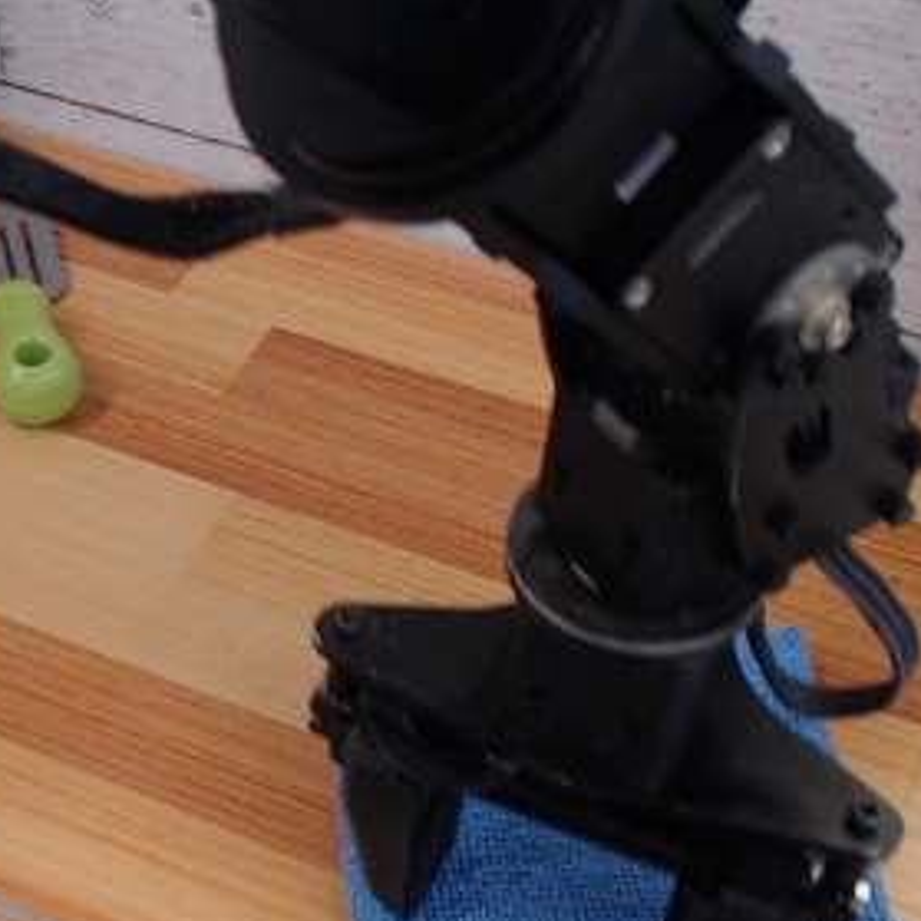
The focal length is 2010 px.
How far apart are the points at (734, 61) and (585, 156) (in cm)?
1.9
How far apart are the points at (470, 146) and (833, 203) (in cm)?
7.0
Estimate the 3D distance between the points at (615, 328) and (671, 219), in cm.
1.5
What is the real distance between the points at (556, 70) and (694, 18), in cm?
3.7
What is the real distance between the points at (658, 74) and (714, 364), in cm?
4.7
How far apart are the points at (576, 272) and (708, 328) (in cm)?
1.9
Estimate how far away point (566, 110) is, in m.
0.190
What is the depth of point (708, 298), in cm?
24.0
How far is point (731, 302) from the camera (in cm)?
24.3
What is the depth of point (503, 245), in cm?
22.4
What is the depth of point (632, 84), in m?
0.216
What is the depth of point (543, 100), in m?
0.189
